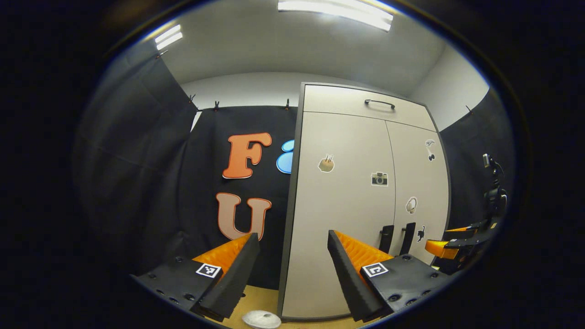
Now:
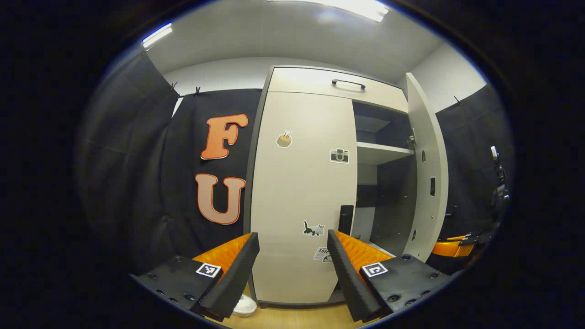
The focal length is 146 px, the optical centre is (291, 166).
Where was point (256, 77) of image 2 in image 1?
[277, 94]
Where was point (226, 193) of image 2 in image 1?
[250, 213]
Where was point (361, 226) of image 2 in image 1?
hidden
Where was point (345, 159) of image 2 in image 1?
[385, 182]
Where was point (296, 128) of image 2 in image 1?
[337, 151]
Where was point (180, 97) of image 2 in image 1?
[198, 110]
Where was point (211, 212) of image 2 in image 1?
[232, 231]
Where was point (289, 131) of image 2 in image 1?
[331, 155]
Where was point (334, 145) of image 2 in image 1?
[374, 168]
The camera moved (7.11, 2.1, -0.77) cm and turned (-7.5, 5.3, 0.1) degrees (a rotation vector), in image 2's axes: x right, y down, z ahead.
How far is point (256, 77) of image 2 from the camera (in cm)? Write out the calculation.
In image 1: (277, 94)
Lens distortion: too large to triangulate
Depth by eye ≈ 131.6 cm
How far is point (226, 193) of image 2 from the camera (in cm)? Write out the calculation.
In image 1: (250, 213)
Lens distortion: too large to triangulate
Depth by eye ≈ 75.6 cm
